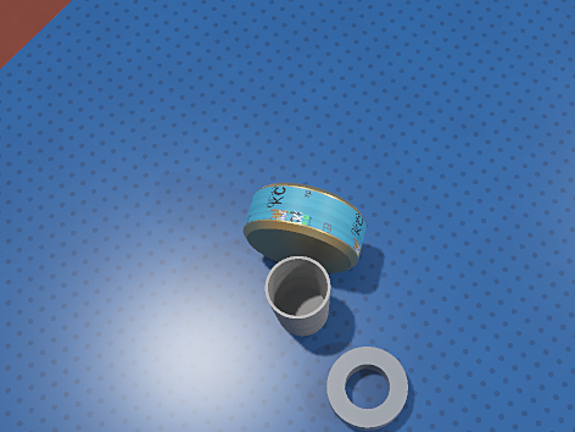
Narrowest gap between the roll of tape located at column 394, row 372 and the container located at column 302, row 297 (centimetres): 2.8
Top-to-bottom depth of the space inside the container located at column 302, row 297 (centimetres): 5.6
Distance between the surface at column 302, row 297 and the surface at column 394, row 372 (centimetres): 9.1
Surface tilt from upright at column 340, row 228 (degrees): 49
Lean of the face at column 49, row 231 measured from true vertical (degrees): 90
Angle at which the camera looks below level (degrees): 66
